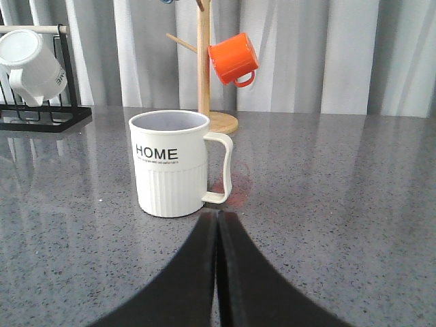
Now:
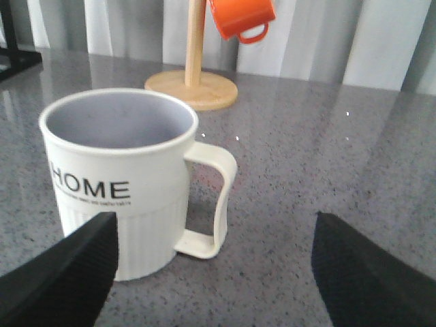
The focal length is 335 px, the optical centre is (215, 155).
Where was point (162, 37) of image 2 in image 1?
[178, 90]
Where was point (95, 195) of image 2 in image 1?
[160, 158]
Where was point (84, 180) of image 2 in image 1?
[155, 149]
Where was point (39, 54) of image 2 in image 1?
[90, 109]
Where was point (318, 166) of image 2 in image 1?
[296, 162]
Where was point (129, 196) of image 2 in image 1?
[177, 158]
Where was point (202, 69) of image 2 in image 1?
[210, 110]
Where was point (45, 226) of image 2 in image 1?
[123, 198]
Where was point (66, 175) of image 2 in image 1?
[145, 148]
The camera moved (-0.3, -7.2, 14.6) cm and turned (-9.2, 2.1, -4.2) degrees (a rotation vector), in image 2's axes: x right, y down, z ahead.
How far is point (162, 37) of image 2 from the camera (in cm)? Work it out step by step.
In image 1: (178, 90)
Lens distortion: small
With the camera's turn undone = (178, 90) rotated by (9.2, -2.1, 4.2) degrees = (171, 28)
Shift in x = 171 - 162 = 9 px, too small to triangulate
Depth ≈ 60.3 cm
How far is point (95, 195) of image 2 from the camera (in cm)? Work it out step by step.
In image 1: (160, 158)
Lens distortion: small
With the camera's turn undone = (160, 158) rotated by (9.2, -2.1, 4.2) degrees = (148, 99)
Shift in y = 99 - 195 = -96 px
Pixels from centre = 99 - 155 = -56 px
Depth = (focal length · move down - pixels from centre · move ahead) / shift = (335 · (-7.2) - (-56) · 14.6) / (-96) = (-2412 - (-817.6)) / (-96) = -1594.4 / (-96) = 16.6 cm
